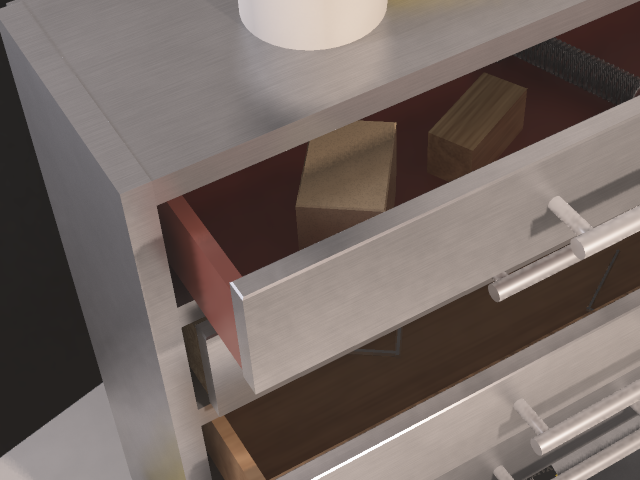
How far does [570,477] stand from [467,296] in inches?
5.37

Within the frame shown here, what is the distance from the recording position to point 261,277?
502mm

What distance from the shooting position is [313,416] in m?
0.741

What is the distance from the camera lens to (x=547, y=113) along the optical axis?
666 mm

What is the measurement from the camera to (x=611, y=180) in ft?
1.924

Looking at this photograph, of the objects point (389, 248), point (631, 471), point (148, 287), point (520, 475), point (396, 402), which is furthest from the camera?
point (631, 471)

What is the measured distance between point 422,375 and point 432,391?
1.4 cm

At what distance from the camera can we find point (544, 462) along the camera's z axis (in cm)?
80.2

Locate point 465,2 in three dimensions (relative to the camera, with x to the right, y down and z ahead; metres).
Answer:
(0.074, -0.121, 0.601)

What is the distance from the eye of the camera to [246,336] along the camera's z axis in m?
0.513

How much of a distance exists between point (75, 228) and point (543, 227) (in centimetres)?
26.3

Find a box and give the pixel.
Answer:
(346, 179)

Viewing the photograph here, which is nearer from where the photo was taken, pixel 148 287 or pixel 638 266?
pixel 148 287

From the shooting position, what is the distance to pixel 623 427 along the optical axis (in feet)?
3.051

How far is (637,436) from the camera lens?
777 mm

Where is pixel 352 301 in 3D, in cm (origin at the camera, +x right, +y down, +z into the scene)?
(1.5, 2.8, 53.6)

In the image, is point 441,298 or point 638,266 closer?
point 441,298

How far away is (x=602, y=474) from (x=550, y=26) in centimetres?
43.0
